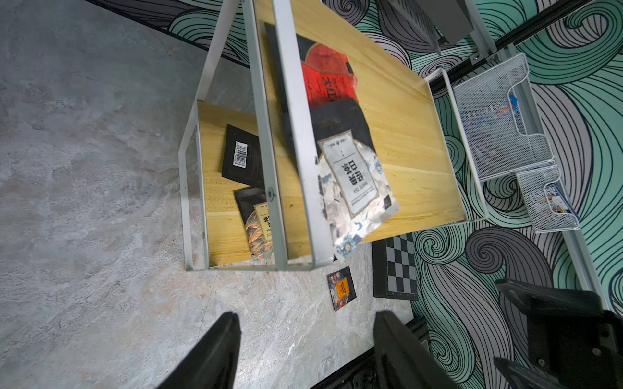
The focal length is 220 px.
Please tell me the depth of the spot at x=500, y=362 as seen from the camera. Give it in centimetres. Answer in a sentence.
By my estimate, the spot at x=500, y=362 is 23.2 centimeters from the camera.

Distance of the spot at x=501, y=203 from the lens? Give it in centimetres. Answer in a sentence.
From the lens, the spot at x=501, y=203 is about 63.9 centimeters away.

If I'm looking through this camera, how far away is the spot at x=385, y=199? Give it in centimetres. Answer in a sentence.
The spot at x=385, y=199 appears at a camera distance of 16.6 centimeters.

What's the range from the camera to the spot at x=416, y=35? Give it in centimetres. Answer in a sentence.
The estimated depth of the spot at x=416, y=35 from the camera is 58.4 centimeters.

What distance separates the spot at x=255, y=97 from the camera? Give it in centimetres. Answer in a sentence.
By my estimate, the spot at x=255, y=97 is 13.6 centimeters from the camera.

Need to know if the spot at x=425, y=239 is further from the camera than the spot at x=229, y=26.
yes

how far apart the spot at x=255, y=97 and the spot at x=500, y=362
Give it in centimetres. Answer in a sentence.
The real-world distance between the spot at x=255, y=97 and the spot at x=500, y=362 is approximately 34.0 centimeters.

